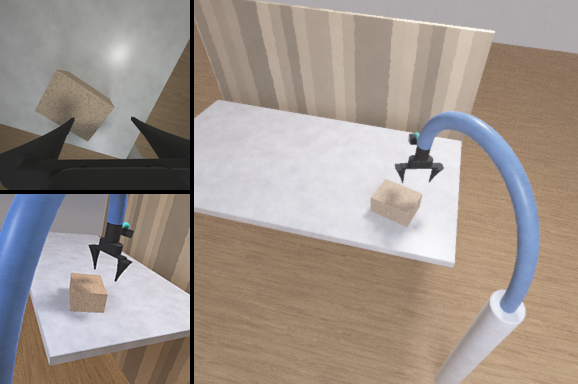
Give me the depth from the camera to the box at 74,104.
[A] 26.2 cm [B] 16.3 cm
B

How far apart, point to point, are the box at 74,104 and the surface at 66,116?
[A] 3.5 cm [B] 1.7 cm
A

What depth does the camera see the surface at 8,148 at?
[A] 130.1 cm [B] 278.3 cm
A

